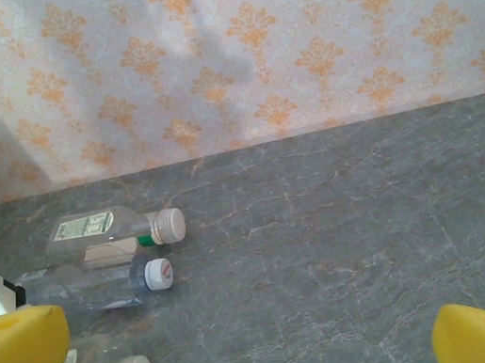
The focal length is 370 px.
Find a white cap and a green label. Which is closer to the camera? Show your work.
White cap: at (157, 271), depth: about 38.3 cm
Green label: at (92, 225), depth: about 43.2 cm
Depths: 38.3 < 43.2
Closer to the camera: white cap
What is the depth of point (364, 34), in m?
0.44
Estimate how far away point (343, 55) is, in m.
0.46
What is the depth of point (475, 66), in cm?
46.6
